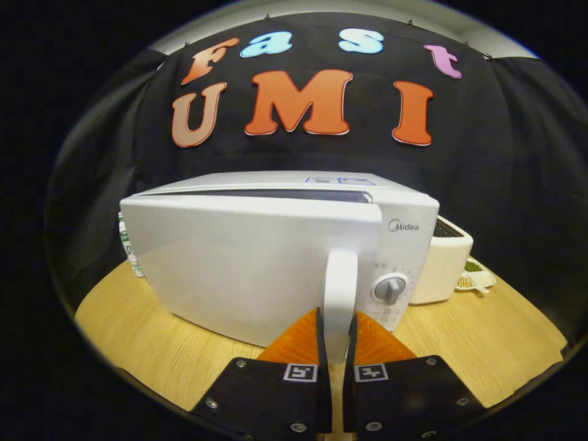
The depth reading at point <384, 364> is 6.0 cm.
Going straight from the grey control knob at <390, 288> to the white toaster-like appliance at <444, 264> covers 15.5 cm.
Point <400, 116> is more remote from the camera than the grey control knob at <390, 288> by 34.7 cm.
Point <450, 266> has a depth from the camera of 24.7 cm.
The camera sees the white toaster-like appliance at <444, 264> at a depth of 24.8 cm.
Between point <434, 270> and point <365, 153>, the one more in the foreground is point <434, 270>.
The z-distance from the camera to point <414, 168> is 58.2 cm.
